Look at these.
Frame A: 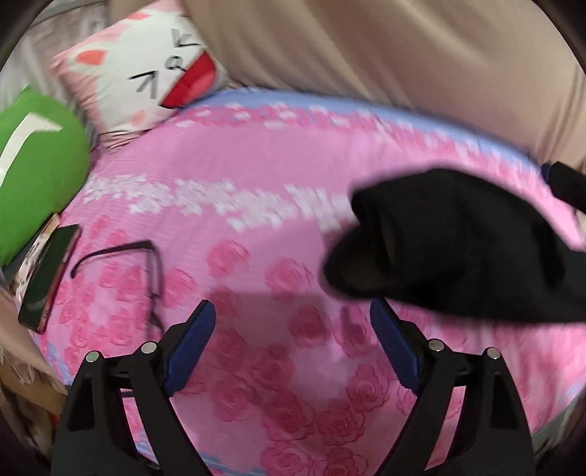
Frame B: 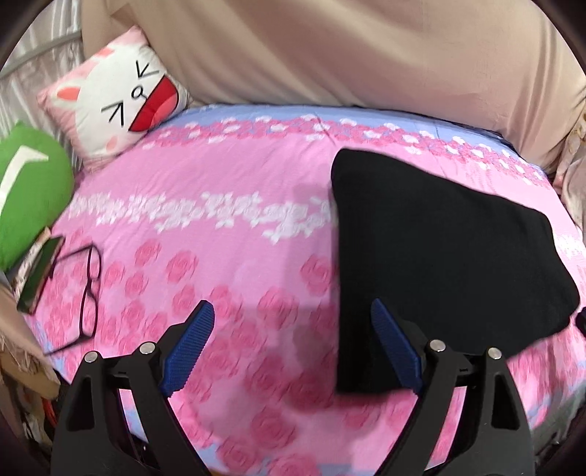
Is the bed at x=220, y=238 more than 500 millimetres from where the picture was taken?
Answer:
No
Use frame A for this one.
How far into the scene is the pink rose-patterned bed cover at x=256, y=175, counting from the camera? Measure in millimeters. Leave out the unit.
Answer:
265
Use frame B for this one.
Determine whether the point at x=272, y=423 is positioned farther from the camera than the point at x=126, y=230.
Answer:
No
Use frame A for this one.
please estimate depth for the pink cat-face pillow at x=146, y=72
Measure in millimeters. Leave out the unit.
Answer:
290
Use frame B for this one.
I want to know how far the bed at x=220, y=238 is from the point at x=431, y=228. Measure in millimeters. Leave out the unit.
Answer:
202
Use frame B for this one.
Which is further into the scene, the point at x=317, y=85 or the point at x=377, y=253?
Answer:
point at x=317, y=85
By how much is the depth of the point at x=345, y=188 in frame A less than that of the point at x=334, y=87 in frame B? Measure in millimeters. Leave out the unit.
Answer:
183
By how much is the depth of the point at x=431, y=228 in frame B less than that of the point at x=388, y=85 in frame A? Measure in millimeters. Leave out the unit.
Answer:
232
